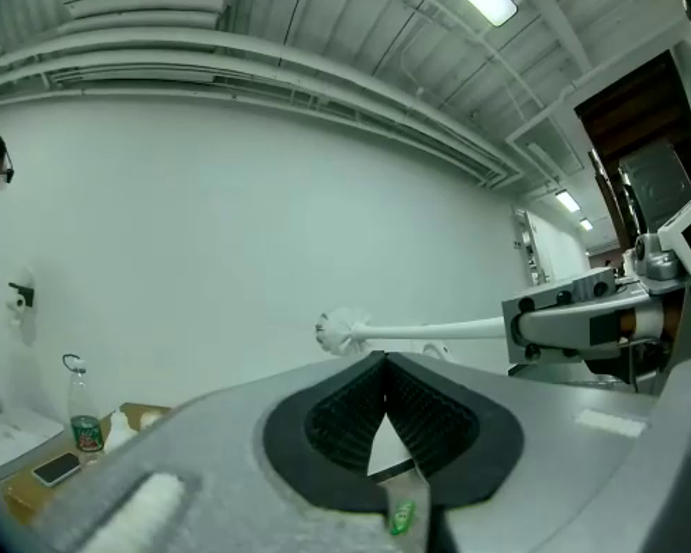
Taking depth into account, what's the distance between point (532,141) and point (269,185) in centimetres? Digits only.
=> 255.7
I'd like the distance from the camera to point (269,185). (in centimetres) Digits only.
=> 120.0
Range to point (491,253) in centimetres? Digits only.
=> 190.7
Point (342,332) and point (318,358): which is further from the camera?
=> point (318,358)
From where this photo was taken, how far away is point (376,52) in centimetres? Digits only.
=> 104.7
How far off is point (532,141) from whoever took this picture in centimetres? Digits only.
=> 141.4
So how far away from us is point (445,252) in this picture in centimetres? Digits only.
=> 163.2
